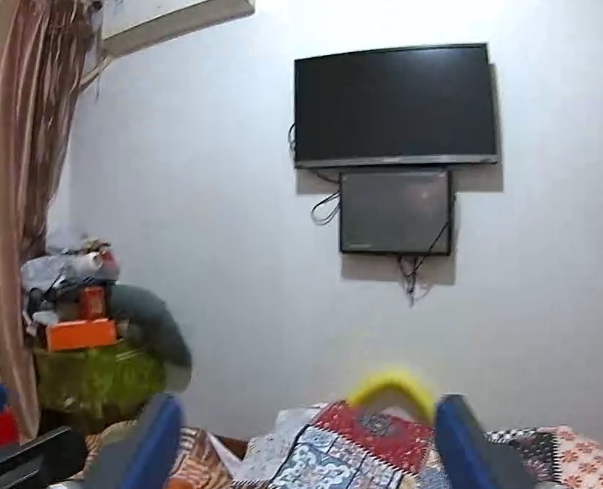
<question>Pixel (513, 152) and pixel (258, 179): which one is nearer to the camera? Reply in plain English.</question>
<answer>From the camera's viewpoint, the closer of pixel (513, 152) and pixel (258, 179) is pixel (513, 152).</answer>
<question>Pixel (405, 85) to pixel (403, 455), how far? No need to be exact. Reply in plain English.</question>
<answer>Between pixel (405, 85) and pixel (403, 455), the distance is 1.2 m.</answer>
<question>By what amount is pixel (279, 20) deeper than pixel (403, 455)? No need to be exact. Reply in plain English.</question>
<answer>The camera's distance to pixel (279, 20) is greater than its distance to pixel (403, 455) by 0.9 m.</answer>
